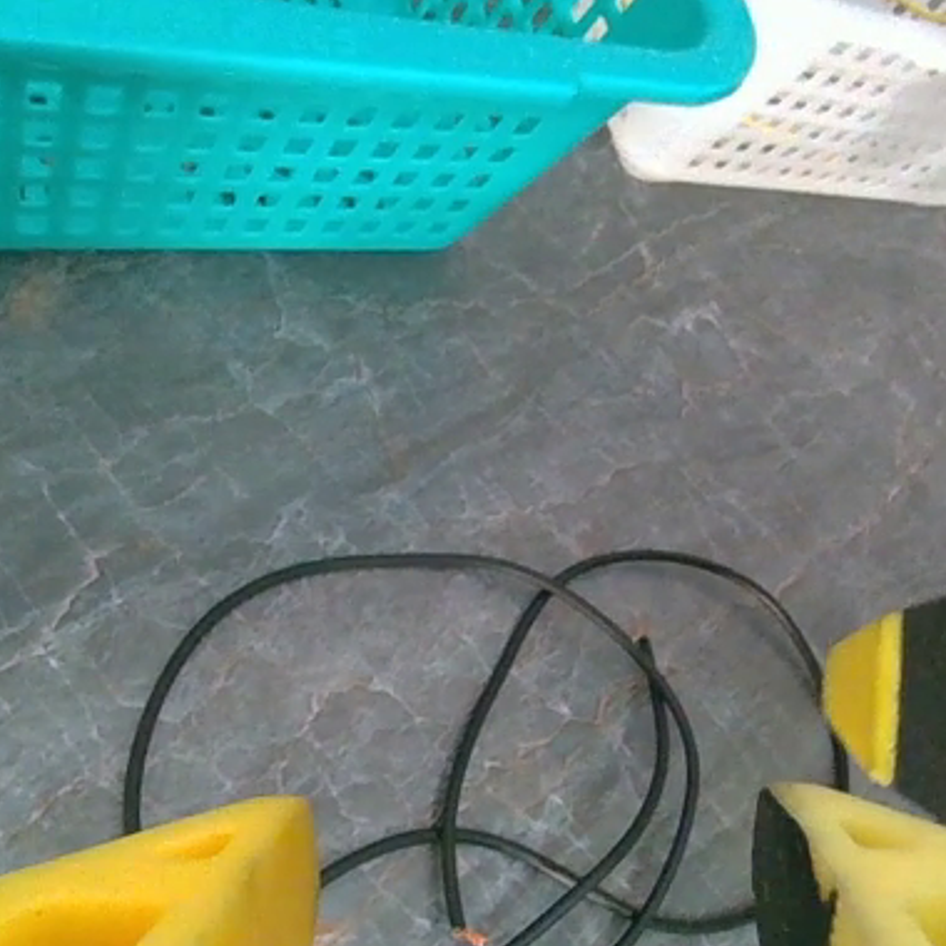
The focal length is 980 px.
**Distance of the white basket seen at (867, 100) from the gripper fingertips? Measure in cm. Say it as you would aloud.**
Twenty-nine centimetres

